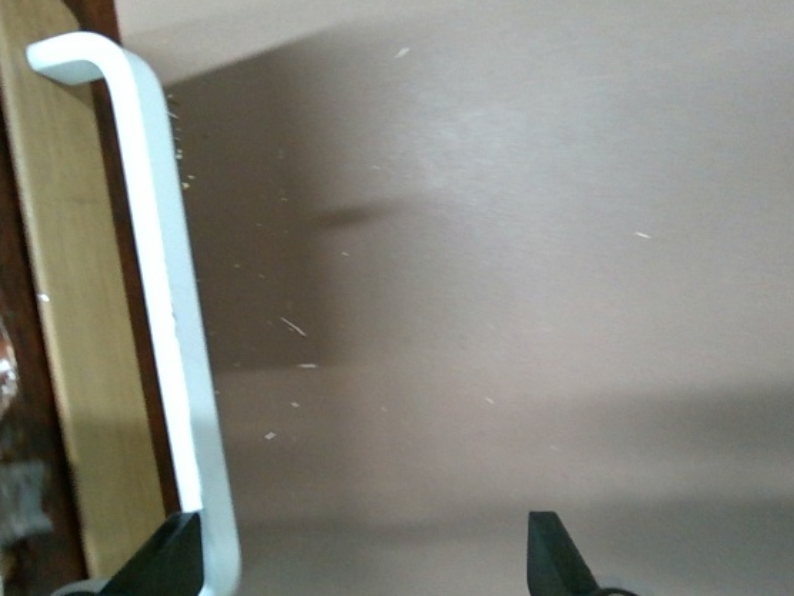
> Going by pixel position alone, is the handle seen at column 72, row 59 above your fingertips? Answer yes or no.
Yes.
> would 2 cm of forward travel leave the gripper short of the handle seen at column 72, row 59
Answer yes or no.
no
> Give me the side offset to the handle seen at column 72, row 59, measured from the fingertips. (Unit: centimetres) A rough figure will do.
Best guess: 9 cm left.
